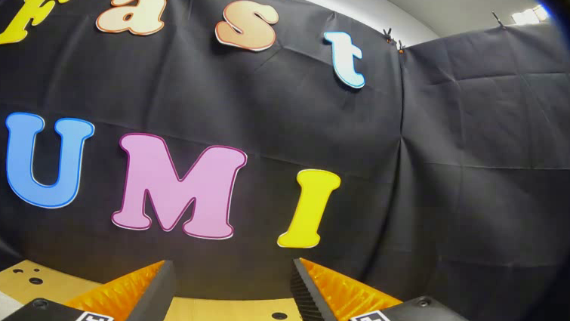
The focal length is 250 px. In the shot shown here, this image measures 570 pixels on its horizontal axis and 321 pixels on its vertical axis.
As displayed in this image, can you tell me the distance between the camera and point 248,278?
0.69 metres

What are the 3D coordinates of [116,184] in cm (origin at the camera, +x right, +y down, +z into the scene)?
(-44.4, 7.7, 52.9)

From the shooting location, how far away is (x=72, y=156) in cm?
47.0

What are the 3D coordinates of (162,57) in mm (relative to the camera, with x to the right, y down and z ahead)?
(-322, -329, 548)

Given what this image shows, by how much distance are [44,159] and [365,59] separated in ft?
3.80

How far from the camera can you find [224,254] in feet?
2.14

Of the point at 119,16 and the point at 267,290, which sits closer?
the point at 119,16

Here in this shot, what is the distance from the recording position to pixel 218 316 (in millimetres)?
587

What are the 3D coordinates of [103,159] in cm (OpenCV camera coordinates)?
(-47.7, -0.1, 50.9)

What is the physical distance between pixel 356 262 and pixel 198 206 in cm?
65.5

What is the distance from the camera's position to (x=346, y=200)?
2.593 ft

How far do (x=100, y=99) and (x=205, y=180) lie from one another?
39.7 cm

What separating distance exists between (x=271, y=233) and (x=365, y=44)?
86.5 centimetres

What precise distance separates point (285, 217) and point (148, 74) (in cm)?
61.1

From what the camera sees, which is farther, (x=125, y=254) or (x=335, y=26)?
(x=335, y=26)

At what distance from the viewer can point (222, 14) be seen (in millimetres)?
599

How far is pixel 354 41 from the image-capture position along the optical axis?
81.2cm

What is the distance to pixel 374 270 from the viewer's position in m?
0.84

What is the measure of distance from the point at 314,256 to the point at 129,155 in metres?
0.68

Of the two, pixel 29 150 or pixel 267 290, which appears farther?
pixel 267 290

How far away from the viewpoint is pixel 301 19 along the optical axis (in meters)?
0.72
